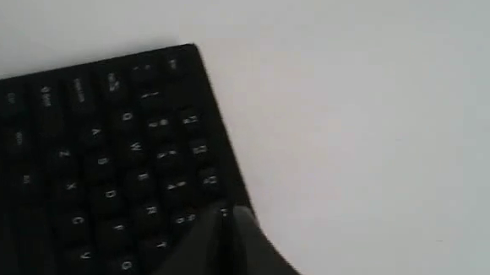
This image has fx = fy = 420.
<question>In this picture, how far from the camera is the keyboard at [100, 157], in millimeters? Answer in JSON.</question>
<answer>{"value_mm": 229}</answer>
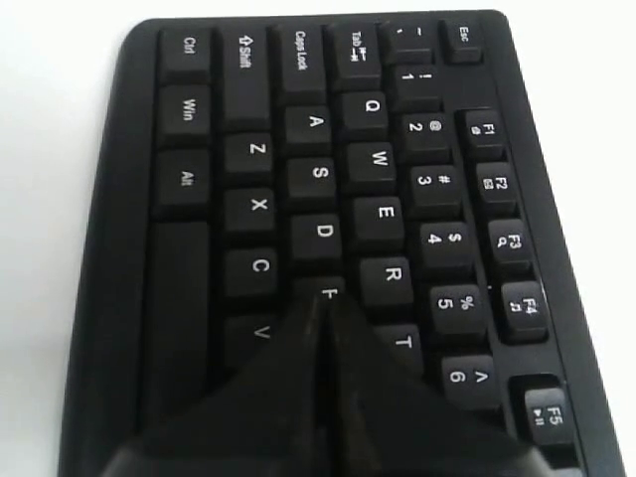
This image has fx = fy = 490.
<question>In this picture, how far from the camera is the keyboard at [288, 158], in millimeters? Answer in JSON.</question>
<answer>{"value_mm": 152}</answer>
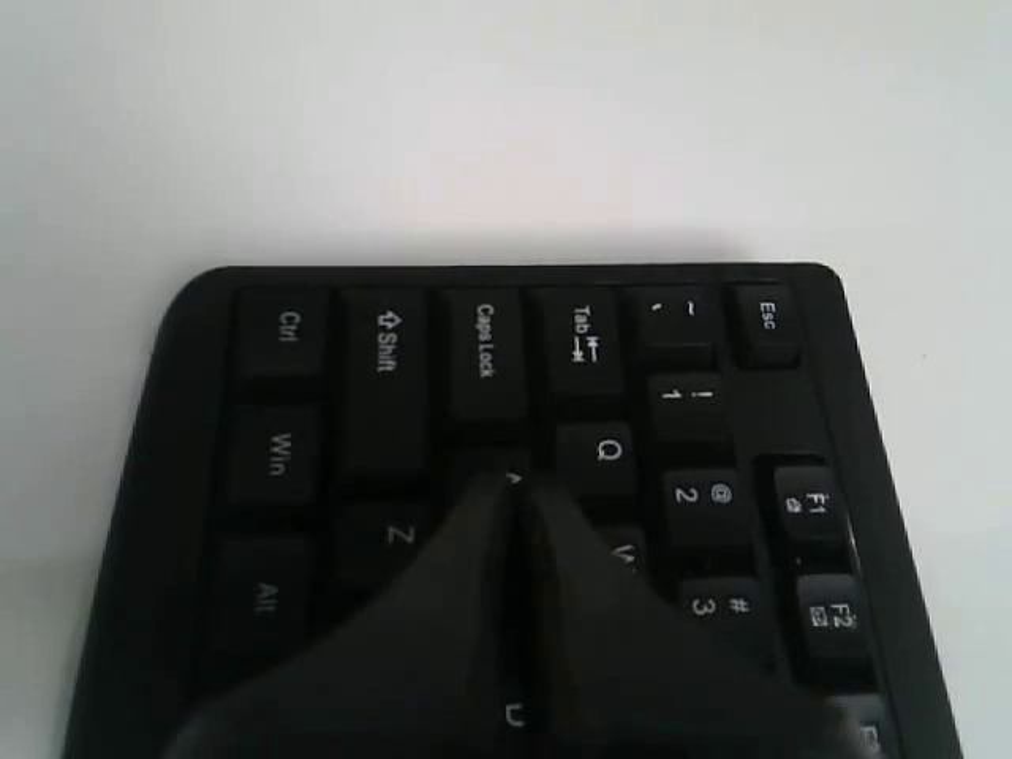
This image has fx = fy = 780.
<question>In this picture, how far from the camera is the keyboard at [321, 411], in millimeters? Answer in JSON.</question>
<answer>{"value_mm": 141}</answer>
